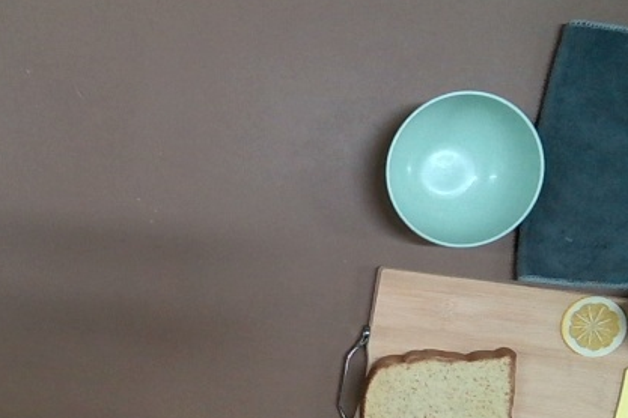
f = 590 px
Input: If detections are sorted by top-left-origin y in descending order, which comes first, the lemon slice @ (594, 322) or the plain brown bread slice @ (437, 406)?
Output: the plain brown bread slice
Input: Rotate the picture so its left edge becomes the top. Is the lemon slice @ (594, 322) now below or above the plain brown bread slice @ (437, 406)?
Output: below
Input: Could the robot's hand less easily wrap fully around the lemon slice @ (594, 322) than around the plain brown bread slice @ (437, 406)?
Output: no
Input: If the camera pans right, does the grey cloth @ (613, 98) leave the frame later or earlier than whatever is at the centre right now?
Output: later
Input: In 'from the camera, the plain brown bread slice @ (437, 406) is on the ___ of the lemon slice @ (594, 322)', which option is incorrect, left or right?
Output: right
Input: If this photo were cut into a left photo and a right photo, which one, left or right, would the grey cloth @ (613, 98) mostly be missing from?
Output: left
